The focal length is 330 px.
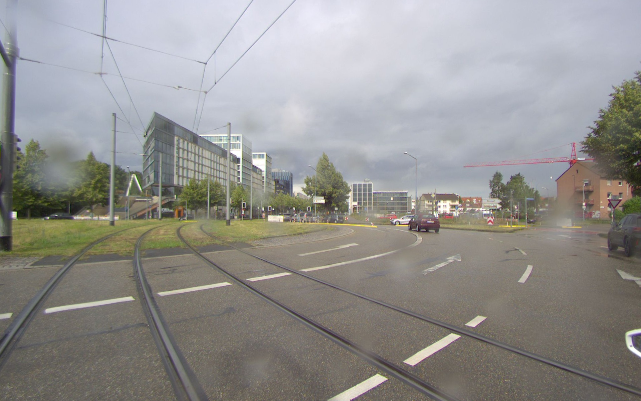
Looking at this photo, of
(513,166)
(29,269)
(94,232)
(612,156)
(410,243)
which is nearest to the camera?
(29,269)

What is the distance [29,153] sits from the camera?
180 ft

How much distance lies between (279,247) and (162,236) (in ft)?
23.2

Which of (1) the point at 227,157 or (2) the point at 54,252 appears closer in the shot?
(2) the point at 54,252

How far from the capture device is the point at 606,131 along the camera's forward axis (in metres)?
22.1

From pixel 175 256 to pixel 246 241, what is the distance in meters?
3.96

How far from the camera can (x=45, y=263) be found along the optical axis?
8.33m

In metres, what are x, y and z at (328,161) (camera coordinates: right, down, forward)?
(1.14, -9.02, 75.18)

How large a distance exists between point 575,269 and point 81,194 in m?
70.3

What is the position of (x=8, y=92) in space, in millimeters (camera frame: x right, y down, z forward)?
(-9265, -3120, 9674)

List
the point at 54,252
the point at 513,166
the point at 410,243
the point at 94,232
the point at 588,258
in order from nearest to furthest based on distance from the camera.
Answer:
the point at 54,252 → the point at 588,258 → the point at 410,243 → the point at 94,232 → the point at 513,166

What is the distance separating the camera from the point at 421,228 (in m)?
24.6

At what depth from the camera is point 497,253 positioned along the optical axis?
32278mm

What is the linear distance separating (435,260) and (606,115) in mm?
19929

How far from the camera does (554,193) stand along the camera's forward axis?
258 ft

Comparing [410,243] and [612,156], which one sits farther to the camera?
[612,156]

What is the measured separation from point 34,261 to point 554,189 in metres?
94.2

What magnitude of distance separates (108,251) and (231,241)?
4.36m

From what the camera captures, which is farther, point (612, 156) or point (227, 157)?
point (227, 157)

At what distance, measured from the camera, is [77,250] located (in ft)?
34.7

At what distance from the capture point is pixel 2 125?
955cm

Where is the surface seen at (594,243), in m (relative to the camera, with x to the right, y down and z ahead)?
(9.75, 1.39, 11.79)

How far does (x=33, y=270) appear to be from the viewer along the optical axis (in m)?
7.65
